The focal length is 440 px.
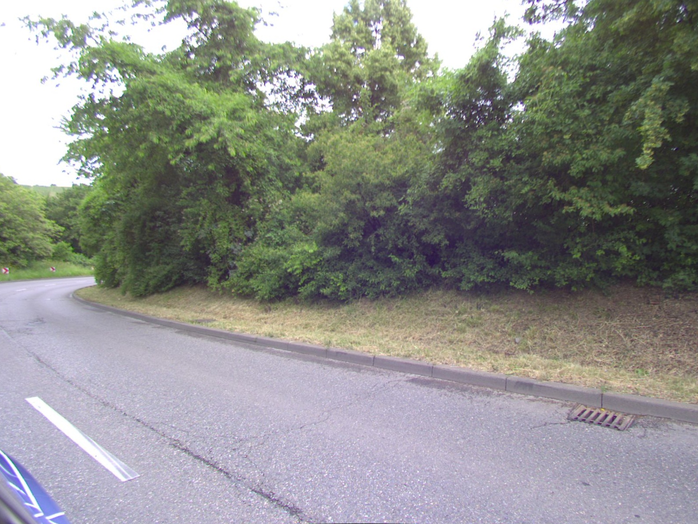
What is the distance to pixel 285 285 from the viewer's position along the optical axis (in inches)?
472

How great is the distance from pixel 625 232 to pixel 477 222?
92.2 inches

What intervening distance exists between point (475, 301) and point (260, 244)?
22.4 ft

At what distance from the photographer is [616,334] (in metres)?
5.93

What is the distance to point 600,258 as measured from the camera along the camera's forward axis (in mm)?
7253

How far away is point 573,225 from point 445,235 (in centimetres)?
226

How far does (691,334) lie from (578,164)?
257 centimetres

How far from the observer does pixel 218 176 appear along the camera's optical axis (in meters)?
12.7

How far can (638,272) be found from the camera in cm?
669

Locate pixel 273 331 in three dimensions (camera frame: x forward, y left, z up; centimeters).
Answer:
(881, 152, -135)

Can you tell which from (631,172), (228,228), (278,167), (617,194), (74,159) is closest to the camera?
(617,194)

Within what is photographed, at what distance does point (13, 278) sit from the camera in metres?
43.8

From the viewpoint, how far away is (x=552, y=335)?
6413 mm

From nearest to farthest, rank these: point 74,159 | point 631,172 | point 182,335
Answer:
1. point 631,172
2. point 182,335
3. point 74,159

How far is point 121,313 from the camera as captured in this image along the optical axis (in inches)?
574

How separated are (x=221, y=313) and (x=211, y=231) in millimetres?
2648

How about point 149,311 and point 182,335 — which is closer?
point 182,335

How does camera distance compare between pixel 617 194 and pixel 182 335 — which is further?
pixel 182 335

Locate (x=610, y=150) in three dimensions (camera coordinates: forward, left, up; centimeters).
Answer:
(531, -326, 135)

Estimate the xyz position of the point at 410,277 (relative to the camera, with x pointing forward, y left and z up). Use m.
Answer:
(8.86, -1.27, -0.30)

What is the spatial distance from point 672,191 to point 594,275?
1510mm

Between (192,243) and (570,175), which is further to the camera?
(192,243)

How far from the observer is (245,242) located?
45.6ft
